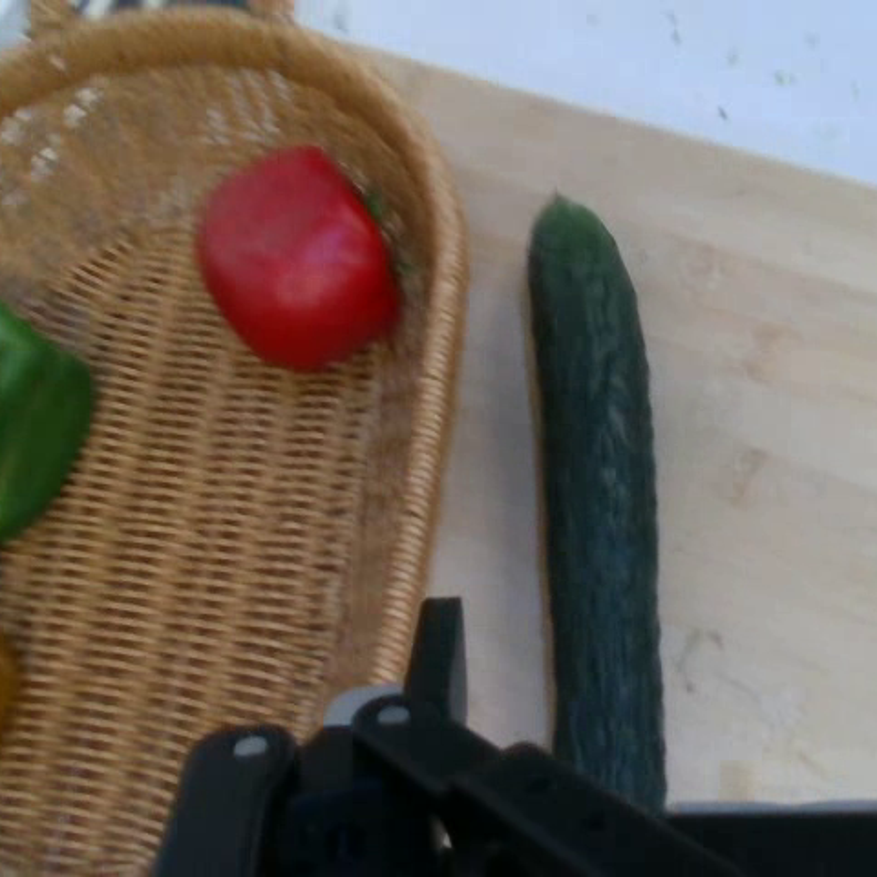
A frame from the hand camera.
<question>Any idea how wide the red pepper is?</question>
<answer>0.061 meters</answer>
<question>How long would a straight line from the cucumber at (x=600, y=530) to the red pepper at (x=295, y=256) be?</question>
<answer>0.136 meters</answer>
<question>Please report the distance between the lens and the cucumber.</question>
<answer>0.346 meters</answer>
